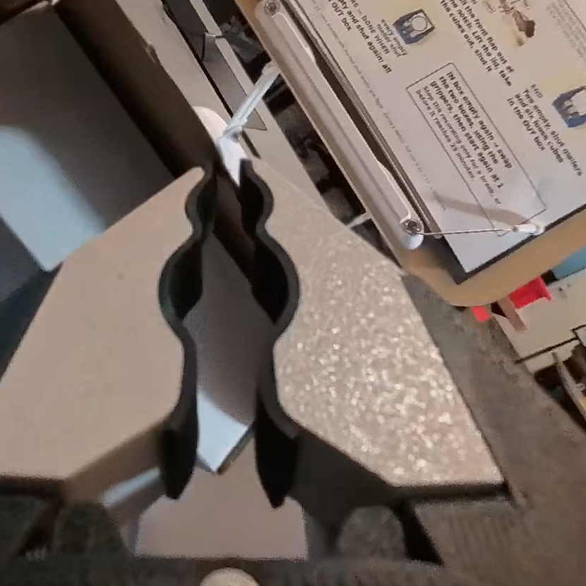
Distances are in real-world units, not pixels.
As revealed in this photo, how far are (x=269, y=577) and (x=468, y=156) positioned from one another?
40.1 centimetres

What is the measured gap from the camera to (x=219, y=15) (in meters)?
2.00

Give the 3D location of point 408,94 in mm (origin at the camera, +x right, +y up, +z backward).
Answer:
(83, 147, -409)

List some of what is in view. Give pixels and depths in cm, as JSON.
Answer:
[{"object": "open box", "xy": [31, 108], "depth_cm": 14.2}]

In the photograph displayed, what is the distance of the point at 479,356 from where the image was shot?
85 millimetres

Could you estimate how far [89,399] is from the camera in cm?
7.3

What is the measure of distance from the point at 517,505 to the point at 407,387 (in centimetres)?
1.8

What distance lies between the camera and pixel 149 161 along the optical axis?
0.517ft

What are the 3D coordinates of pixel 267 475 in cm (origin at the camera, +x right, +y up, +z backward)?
(-0.4, -2.4, -8.3)

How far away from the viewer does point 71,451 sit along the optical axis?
2.66 inches

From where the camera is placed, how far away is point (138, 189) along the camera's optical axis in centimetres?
15.6

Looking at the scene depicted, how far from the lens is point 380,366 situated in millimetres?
82

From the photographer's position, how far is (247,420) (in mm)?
197

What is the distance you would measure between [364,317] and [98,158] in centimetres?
9.8
